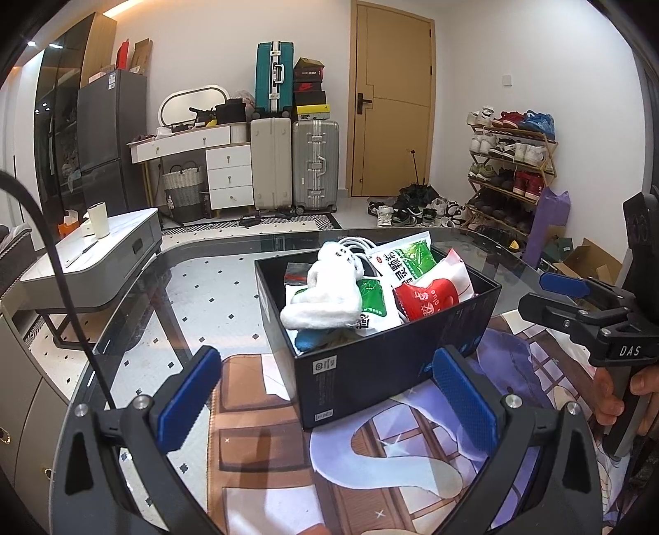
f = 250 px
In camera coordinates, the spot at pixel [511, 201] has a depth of 1.394 meters.
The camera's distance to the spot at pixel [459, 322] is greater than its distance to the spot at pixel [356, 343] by 0.038 meters.
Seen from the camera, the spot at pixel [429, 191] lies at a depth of 2.156 meters.
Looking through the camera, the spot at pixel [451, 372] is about 0.085 meters away.
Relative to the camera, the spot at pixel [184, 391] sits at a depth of 0.069 meters.
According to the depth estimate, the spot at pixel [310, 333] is 0.129 meters from the camera.
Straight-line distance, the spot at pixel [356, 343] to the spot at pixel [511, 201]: 1.896 meters.
